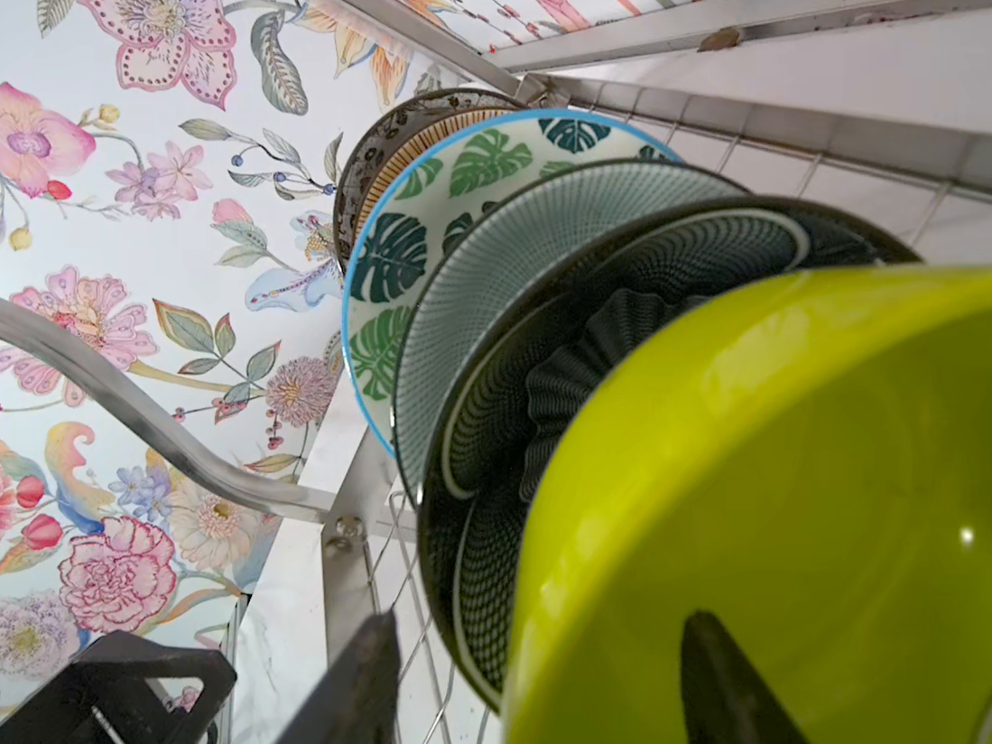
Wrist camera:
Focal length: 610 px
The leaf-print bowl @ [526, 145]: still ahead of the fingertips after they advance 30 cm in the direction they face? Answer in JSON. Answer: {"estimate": false}
